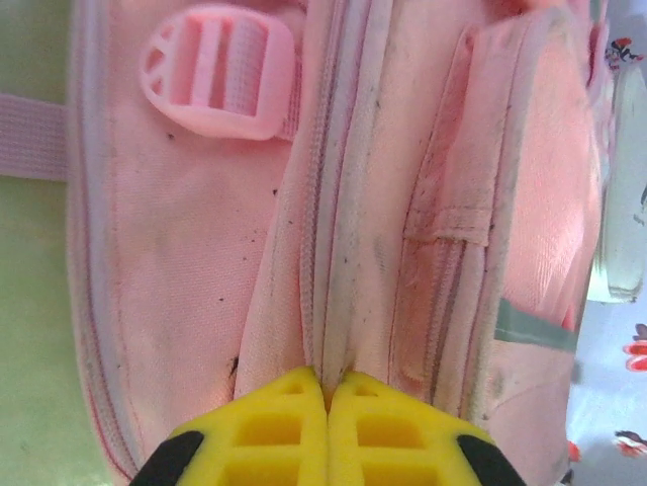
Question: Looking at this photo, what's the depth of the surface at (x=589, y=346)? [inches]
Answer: 25.0 inches.

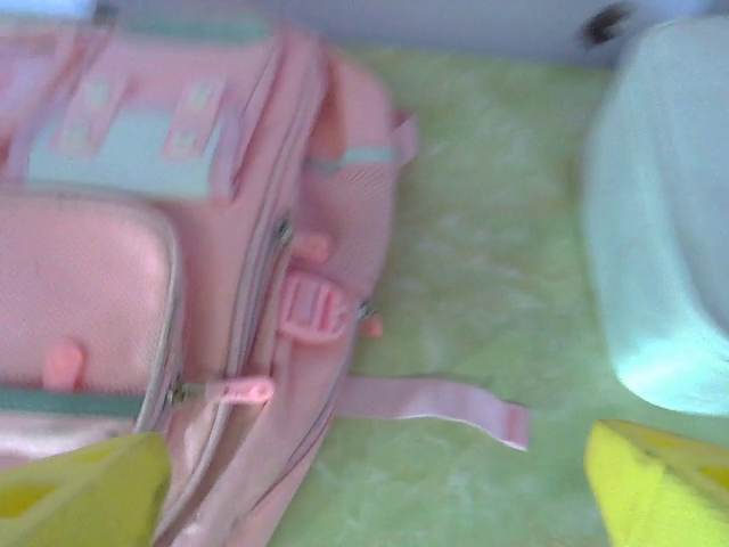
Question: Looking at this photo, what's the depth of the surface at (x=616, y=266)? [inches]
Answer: 10.6 inches.

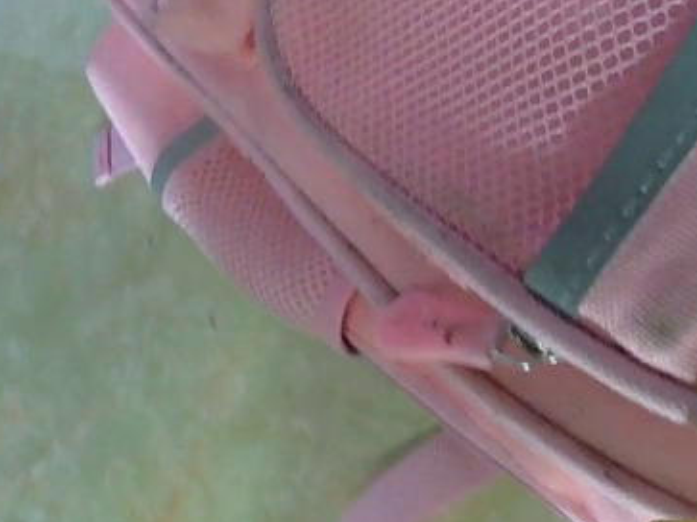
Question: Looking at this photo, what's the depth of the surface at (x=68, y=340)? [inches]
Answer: 16.2 inches.

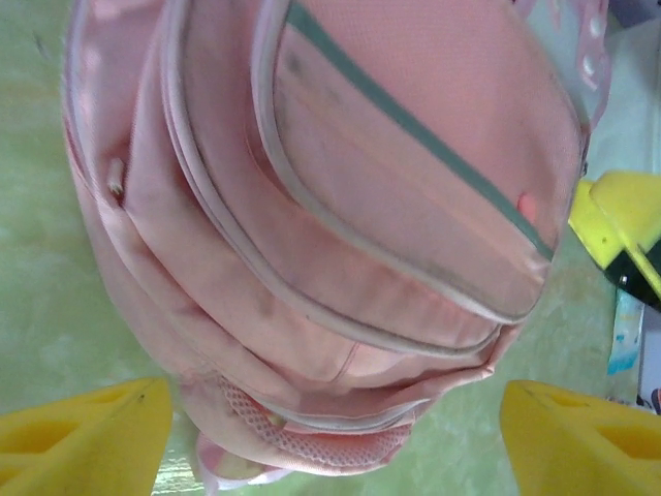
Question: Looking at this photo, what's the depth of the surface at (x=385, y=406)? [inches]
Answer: 8.3 inches.

